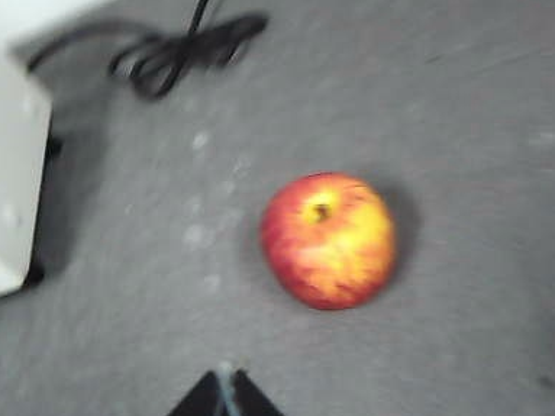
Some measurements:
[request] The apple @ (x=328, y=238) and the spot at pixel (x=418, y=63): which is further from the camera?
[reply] spot at pixel (x=418, y=63)
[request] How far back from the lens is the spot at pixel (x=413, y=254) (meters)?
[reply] 0.400
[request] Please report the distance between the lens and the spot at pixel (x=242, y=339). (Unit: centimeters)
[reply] 40.8
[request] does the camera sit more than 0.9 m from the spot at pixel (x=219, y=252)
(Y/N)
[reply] N.
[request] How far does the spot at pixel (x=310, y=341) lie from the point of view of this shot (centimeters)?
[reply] 39.0
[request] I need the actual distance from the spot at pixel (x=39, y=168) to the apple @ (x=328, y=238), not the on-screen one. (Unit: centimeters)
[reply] 29.6
